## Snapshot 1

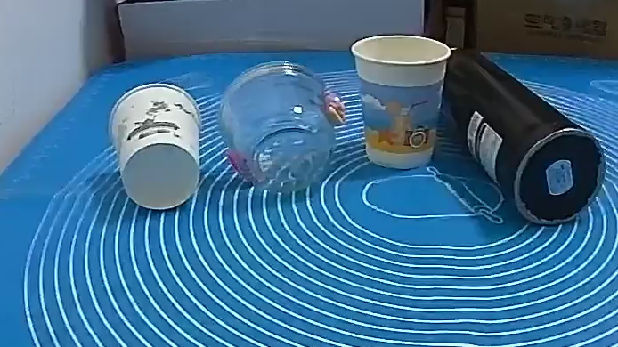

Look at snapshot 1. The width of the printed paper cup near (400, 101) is 55 mm.
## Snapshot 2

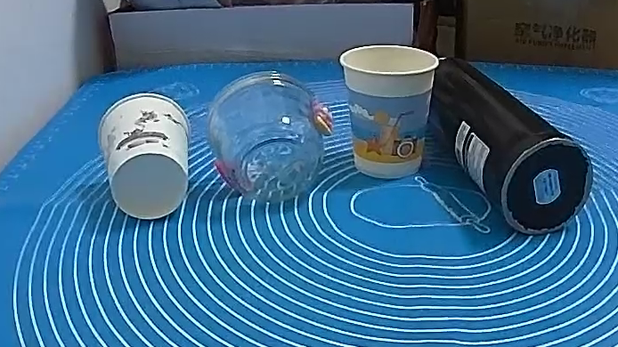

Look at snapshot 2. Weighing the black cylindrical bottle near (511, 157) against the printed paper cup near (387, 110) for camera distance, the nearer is the black cylindrical bottle.
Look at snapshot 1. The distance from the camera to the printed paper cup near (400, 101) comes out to 439 mm.
